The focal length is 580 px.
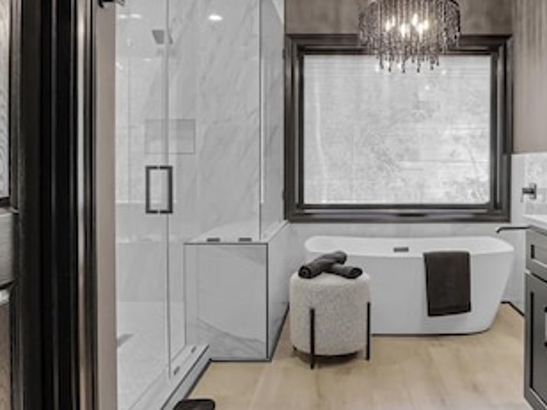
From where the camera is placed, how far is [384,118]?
15.2 feet

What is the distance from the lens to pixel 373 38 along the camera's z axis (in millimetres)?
3785

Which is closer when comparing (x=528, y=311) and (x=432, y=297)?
(x=528, y=311)

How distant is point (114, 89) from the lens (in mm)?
1966

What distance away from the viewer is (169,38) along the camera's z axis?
2.99 meters

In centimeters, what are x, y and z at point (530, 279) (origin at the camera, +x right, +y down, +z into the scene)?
(107, 31, 236)

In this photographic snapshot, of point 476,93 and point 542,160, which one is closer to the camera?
point 542,160

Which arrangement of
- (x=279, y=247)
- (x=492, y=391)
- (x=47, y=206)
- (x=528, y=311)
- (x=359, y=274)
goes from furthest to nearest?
1. (x=279, y=247)
2. (x=359, y=274)
3. (x=492, y=391)
4. (x=528, y=311)
5. (x=47, y=206)

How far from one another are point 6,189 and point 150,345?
1397 millimetres

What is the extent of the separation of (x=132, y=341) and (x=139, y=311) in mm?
166

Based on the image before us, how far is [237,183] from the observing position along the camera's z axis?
371 cm

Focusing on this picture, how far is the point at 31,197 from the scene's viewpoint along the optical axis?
172 cm

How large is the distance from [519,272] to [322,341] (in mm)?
1815

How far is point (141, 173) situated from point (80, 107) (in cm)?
94

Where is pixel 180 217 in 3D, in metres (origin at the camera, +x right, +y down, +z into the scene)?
(-0.49, 0.06, 3.22)

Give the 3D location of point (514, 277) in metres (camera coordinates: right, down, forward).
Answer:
(1.82, 0.55, 4.27)

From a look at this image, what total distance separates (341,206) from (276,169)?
27.6 inches

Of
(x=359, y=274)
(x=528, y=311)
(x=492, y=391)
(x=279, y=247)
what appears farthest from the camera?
(x=279, y=247)

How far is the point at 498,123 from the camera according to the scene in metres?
4.47

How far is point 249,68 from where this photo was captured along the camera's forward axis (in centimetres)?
379

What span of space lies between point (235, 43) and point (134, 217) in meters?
1.59

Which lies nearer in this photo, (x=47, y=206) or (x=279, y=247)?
(x=47, y=206)

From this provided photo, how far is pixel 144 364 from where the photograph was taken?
2793 mm
